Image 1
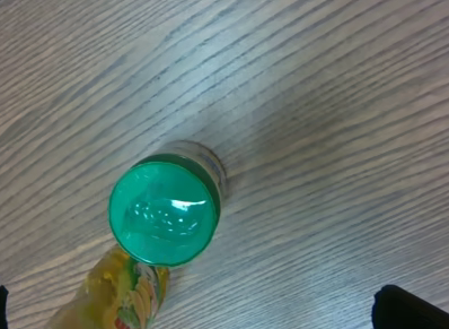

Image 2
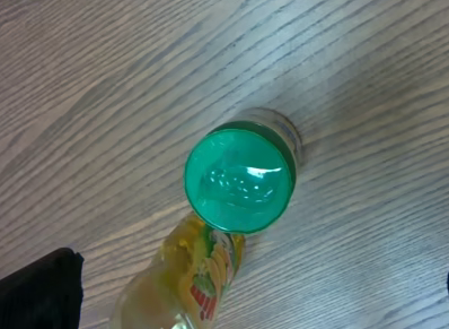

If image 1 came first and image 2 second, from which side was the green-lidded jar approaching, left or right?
Left
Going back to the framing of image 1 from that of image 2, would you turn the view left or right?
Right
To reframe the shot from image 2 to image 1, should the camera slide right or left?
Right
